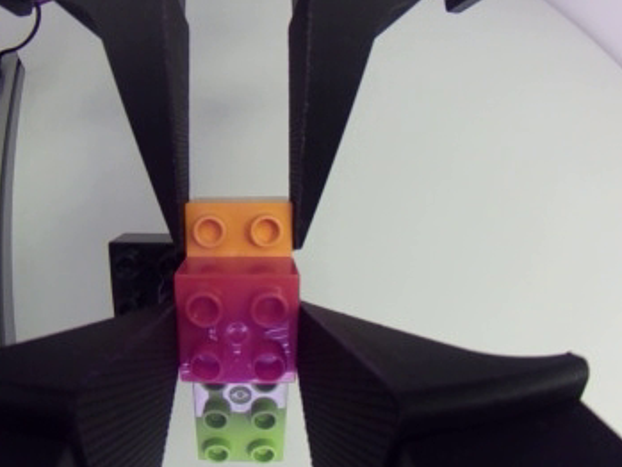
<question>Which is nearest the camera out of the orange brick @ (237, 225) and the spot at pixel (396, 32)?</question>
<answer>the orange brick @ (237, 225)</answer>
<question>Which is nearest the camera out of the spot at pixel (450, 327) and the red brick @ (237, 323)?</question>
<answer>the red brick @ (237, 323)</answer>
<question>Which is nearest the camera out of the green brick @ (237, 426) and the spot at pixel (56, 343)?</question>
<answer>the spot at pixel (56, 343)</answer>
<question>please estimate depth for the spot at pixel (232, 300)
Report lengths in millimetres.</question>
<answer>approximately 97 mm</answer>
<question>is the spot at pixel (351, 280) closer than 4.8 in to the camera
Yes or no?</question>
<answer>no</answer>
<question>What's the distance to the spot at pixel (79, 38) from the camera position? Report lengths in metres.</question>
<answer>approximately 0.412 m</answer>
